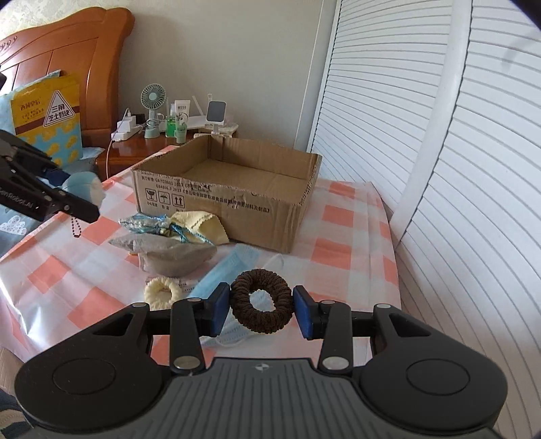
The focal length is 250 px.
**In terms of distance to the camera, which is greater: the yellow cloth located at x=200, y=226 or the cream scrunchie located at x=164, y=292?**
The yellow cloth

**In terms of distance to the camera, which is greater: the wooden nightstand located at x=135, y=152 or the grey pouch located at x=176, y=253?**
The wooden nightstand

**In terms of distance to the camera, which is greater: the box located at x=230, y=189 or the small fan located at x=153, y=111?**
The small fan

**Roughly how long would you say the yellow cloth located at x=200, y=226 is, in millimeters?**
Approx. 72 mm

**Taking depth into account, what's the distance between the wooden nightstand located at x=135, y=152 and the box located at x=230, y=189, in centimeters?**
Approx. 60.6 cm

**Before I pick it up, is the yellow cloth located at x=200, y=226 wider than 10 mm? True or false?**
True

